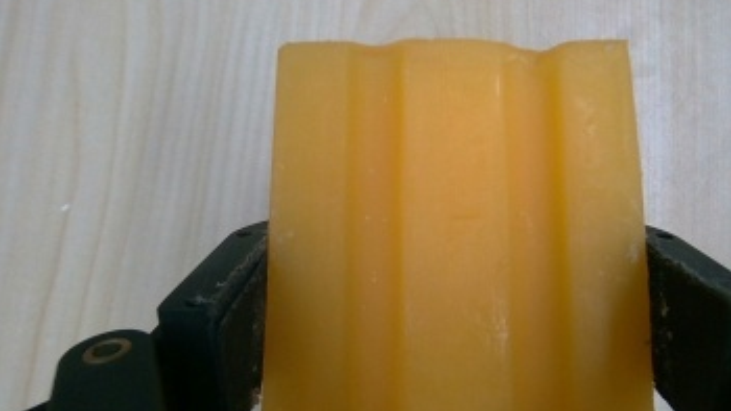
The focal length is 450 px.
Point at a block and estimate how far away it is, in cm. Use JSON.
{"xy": [456, 228], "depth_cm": 7.9}
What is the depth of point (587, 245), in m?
0.079
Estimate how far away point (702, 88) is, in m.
0.177
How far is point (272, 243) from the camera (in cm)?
8.3
